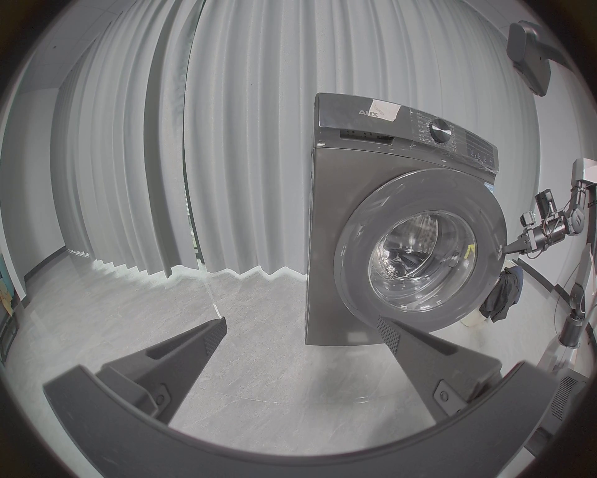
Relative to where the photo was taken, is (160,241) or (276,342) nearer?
(276,342)

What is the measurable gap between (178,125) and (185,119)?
0.052 m

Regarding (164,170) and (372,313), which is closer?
(372,313)

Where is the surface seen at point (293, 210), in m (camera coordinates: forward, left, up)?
(0.895, 0.022, 0.160)

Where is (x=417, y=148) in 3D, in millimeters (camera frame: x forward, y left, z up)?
(289, -276, 208)

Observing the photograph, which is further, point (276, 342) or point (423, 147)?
point (276, 342)

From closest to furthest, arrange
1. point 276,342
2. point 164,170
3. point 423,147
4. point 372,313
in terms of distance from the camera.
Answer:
1. point 423,147
2. point 372,313
3. point 276,342
4. point 164,170

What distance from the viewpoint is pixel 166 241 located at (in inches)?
35.27

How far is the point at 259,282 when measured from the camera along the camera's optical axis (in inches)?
40.05

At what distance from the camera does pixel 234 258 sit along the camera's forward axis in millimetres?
1029

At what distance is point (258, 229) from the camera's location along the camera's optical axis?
0.956 metres

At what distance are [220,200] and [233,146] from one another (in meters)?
0.318

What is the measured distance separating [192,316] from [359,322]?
81.4 centimetres

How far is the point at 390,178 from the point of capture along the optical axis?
0.330 meters

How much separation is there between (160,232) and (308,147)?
40.48 inches

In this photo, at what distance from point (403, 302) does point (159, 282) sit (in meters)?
1.429

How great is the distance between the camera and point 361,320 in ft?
1.613

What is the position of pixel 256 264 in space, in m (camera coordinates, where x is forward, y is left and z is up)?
(1.113, 0.295, -0.177)

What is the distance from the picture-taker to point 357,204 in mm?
365

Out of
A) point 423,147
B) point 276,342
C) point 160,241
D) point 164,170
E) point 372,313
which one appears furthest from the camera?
point 160,241

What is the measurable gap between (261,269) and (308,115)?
39.67 inches

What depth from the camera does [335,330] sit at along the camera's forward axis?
55.0cm

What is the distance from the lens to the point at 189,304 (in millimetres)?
792
